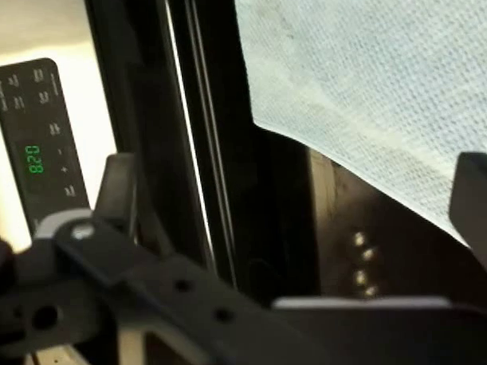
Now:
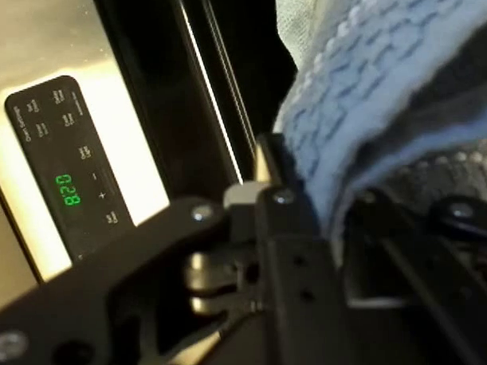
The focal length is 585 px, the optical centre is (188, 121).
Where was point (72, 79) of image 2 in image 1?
[52, 62]
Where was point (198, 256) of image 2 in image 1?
moved
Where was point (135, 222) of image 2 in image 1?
[91, 199]
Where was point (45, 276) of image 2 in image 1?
[1, 234]
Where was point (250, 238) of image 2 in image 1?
on the gripper
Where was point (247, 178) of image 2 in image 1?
[203, 176]
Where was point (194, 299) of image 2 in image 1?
moved
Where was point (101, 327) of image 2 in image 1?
on the gripper
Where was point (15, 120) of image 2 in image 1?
out of view
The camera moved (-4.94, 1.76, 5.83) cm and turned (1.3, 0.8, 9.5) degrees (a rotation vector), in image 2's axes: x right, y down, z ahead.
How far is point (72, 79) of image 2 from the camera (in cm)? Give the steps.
In image 1: (52, 62)
Lens distortion: small
Without the rotation = (52, 62) rotated by (-1.3, -0.8, -9.5) degrees = (37, 99)
Disparity in x = 37 − 72 = -35 px
Pixels from centre = 37 − 188 = -151 px
Depth = (focal length × move right − pixels from centre × move ahead) ÷ disparity = (585 × (-4.94) − (-151) × 5.83) ÷ (-35) = (-2889.9 − (-880.33)) ÷ (-35) = -2009.57 ÷ (-35) = 57.4 cm
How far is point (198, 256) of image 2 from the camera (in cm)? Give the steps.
In image 1: it moved, so can't triangulate
Depth ≈ 11.6 cm
